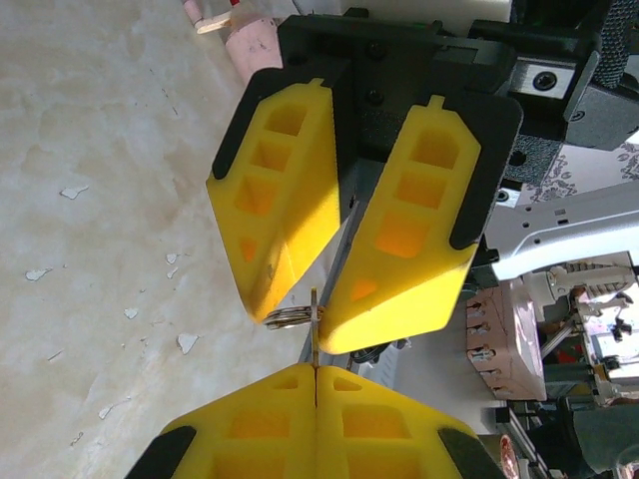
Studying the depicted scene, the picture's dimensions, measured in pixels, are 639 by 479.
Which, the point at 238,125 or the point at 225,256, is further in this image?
the point at 225,256

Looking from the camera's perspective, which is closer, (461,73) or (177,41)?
(461,73)

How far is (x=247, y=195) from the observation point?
0.11 metres

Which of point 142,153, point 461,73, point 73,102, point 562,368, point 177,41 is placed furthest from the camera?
point 562,368

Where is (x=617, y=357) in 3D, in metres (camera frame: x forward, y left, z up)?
(3.152, -2.473, -0.934)

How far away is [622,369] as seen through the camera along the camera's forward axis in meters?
3.09

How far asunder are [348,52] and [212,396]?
23.0cm

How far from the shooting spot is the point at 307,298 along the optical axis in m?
0.38

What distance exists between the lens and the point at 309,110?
10.9 cm

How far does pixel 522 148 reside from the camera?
0.407 feet

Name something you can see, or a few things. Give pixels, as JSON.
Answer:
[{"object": "key ring", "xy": [288, 317]}]

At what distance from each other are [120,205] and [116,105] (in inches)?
2.85

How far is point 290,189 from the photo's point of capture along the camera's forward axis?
10.2cm

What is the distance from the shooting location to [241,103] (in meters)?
0.12

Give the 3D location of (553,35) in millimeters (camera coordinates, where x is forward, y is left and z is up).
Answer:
(109, -67, 58)

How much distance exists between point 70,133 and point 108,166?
27mm

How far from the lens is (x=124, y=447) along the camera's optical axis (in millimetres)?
210

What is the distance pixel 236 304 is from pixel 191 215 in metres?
0.08
